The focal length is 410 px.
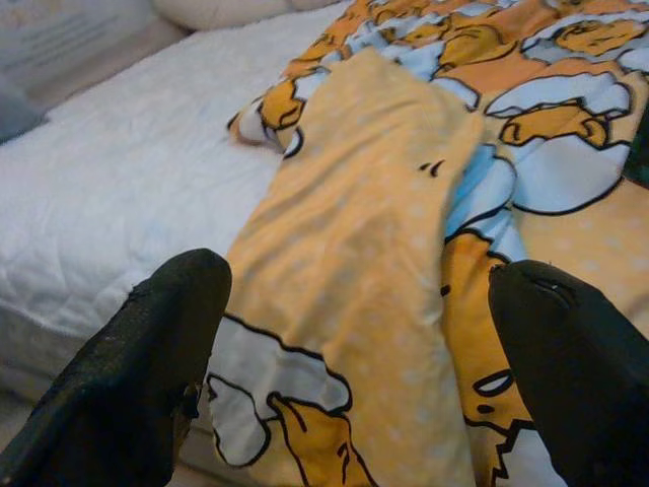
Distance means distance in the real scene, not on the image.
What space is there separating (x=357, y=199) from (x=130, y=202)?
360 mm

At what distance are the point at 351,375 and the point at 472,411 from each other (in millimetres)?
92

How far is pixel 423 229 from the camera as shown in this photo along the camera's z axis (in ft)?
0.966

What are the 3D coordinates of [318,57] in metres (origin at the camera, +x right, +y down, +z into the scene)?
(-0.009, -0.360, 0.792)

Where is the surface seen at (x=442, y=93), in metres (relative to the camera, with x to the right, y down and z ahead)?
(0.124, -0.157, 0.429)

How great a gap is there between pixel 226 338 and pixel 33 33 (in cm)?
120.4

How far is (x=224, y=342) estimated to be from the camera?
15.47 inches

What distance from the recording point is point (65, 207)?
609 millimetres

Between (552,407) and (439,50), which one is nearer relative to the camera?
(552,407)

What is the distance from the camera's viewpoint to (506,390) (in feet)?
0.851

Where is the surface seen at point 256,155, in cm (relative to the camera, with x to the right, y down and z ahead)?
(-9.1, -11.9, 55.7)

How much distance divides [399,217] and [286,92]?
275mm

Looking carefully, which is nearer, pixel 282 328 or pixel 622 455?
pixel 622 455

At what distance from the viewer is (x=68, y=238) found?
0.549 metres

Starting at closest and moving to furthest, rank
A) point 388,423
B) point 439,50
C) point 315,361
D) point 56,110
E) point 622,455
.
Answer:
point 622,455, point 388,423, point 315,361, point 439,50, point 56,110

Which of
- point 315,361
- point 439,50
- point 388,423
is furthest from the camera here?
point 439,50

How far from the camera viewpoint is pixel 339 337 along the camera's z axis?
329 mm

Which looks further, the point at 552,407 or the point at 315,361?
the point at 315,361

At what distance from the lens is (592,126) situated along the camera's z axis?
0.399m

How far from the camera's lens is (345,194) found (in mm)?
371

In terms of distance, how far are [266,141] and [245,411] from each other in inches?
13.11

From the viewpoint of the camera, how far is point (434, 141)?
362mm

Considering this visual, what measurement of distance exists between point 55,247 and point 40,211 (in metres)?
0.114
